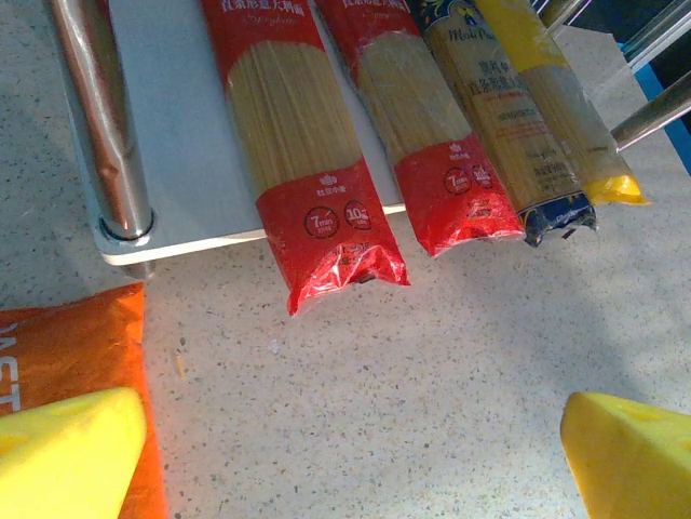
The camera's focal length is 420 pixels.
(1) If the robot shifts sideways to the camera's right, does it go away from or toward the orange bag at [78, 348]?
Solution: Away from.
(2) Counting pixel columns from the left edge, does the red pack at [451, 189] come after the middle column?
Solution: Yes.
